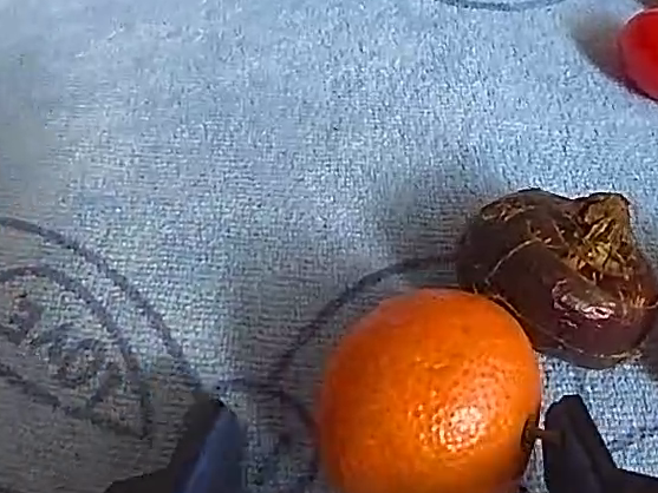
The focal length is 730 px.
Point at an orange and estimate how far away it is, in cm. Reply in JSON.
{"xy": [429, 406], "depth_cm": 10.3}
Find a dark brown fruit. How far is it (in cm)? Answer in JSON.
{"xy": [565, 294], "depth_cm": 12.6}
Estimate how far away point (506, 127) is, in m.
0.18
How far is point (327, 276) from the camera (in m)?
0.15
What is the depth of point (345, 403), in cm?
10.6
